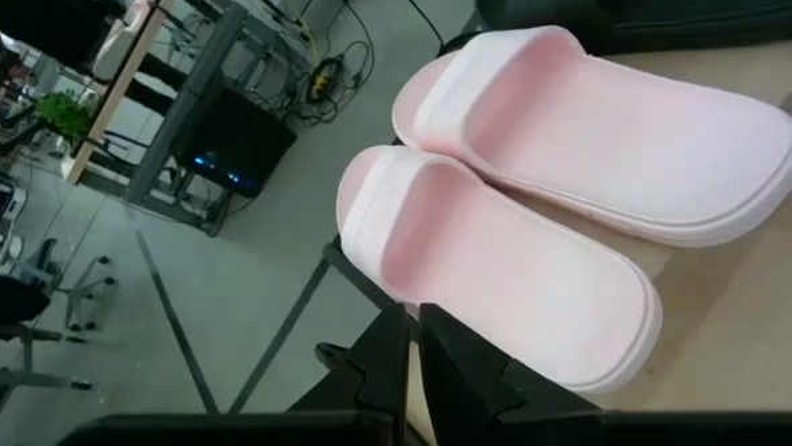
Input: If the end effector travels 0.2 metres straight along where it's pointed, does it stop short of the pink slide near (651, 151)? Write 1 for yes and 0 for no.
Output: 0
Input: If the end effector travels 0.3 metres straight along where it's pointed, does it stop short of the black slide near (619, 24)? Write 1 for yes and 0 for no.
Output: 0
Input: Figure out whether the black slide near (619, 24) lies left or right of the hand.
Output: right
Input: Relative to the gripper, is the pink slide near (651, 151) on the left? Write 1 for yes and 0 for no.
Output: 0
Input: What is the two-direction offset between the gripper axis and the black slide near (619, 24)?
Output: right 0.138 metres and up 0.090 metres
